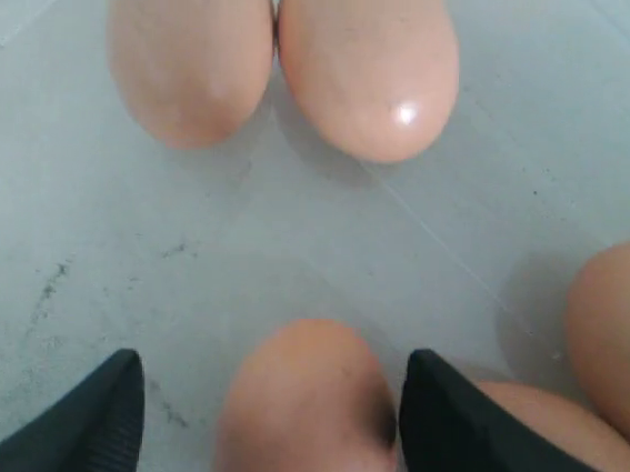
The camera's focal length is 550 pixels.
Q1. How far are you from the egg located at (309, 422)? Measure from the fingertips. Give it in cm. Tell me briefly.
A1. It measures 1.4 cm.

